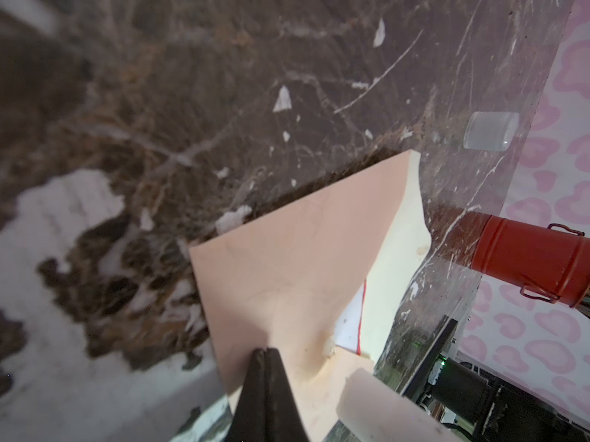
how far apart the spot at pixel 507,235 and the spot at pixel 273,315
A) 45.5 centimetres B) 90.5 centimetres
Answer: A)
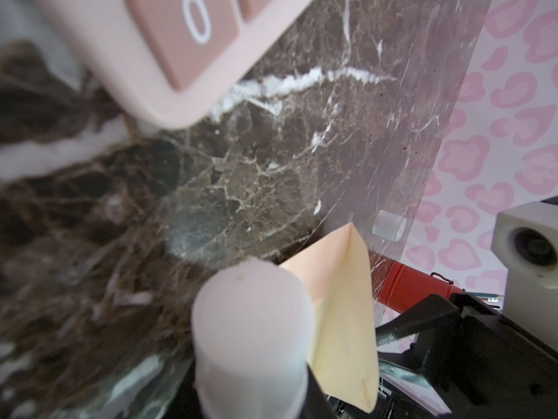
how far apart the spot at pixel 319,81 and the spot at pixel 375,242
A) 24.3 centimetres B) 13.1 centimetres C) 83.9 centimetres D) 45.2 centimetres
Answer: A)
